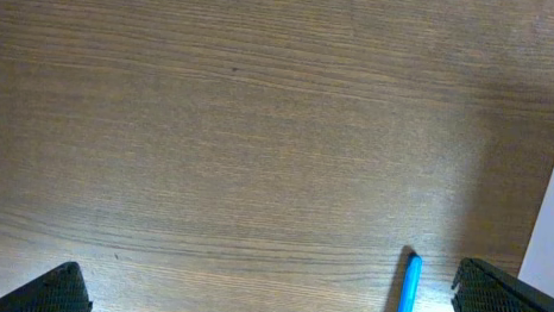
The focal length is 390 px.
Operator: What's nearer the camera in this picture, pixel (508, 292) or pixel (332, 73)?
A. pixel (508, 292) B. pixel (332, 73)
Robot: A
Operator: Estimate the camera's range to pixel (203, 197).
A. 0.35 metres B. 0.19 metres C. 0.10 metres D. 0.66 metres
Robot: A
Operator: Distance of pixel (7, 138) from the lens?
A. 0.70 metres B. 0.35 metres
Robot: B
